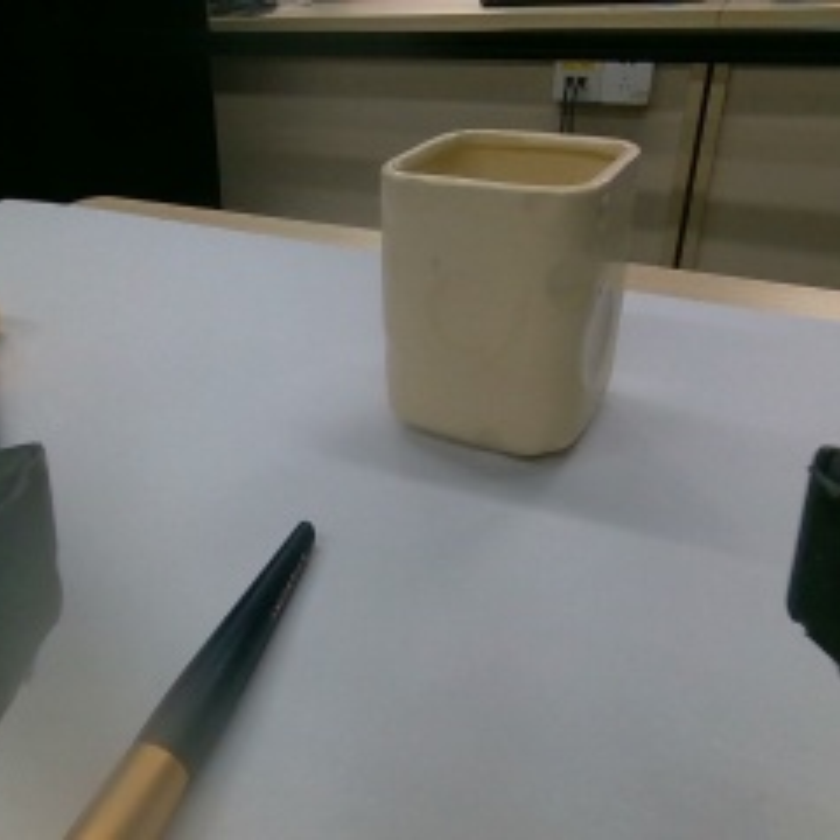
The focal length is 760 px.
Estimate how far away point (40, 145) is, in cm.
118.3
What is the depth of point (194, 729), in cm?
19.1
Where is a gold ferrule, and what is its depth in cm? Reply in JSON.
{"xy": [127, 796], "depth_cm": 17.2}
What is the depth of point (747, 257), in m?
1.41
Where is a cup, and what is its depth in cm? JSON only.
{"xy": [505, 201], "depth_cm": 24.9}
